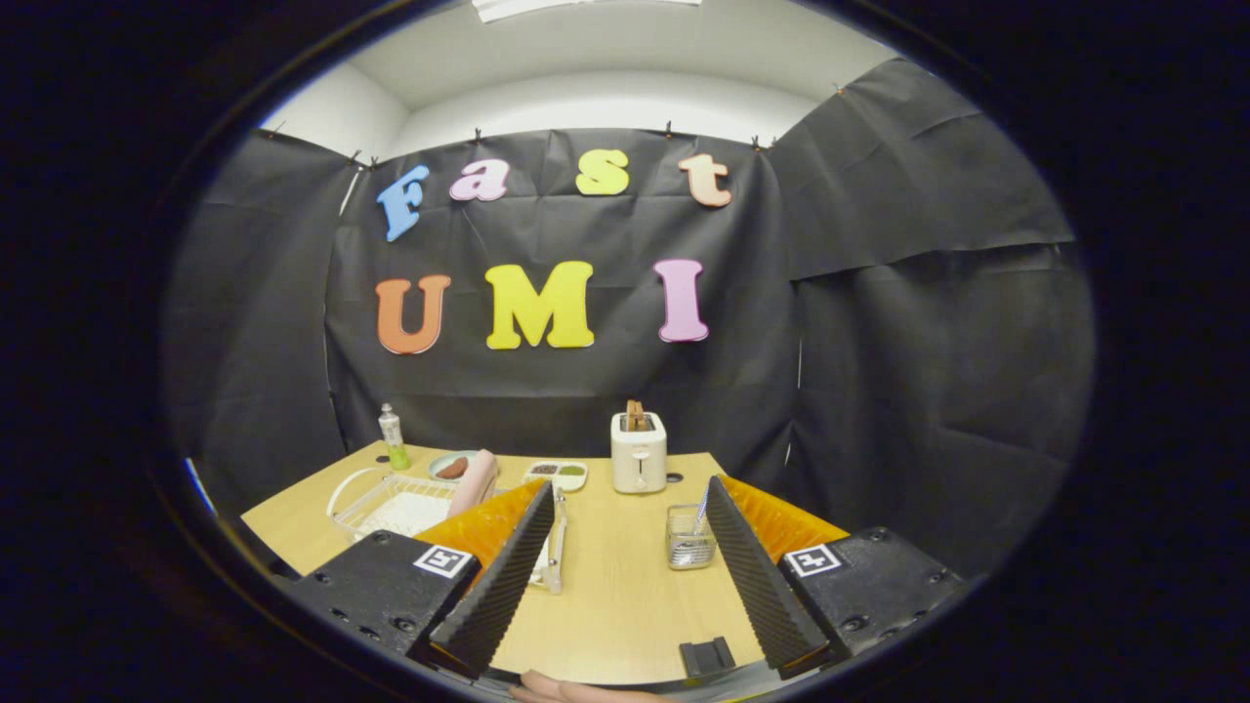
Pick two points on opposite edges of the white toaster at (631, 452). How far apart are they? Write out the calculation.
Physical span ≈ 11.9 cm
Edges: (611, 452), (666, 452)
Span in pixels = 666 - 611 = 55 px
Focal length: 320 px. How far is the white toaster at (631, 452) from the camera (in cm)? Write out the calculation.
Distance = focal length × physical span / span in pixels = 320 × 11.9 / 55 = 69.2 cm
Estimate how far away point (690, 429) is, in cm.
102.6
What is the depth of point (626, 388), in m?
0.984
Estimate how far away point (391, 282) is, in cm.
83.8
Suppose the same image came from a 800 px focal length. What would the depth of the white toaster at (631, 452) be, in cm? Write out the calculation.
Distance = focal length × physical span / span in pixels = 800 × 11.9 / 55 = 173.1 cm
